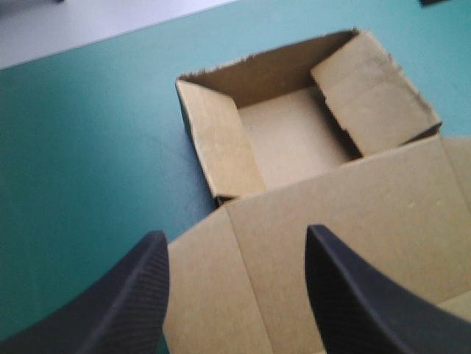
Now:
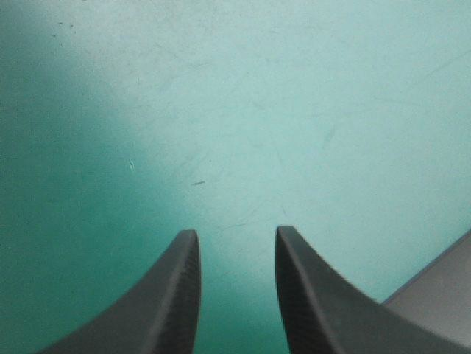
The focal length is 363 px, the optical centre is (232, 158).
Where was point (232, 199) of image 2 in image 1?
out of view
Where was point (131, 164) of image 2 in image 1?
out of view
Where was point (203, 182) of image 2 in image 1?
out of view
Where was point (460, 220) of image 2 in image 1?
out of view
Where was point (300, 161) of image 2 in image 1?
out of view
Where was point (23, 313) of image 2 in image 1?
out of view
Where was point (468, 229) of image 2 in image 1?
out of view
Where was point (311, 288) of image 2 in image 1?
on the gripper
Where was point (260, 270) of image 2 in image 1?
out of view
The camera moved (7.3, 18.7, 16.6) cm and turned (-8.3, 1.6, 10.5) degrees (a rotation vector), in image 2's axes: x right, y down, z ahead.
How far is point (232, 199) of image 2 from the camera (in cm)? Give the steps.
Same point in image 1: out of view, so can't triangulate
Depth: about 25.4 cm
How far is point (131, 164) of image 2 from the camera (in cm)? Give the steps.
Same point in image 1: out of view, so can't triangulate
Depth: about 26.6 cm
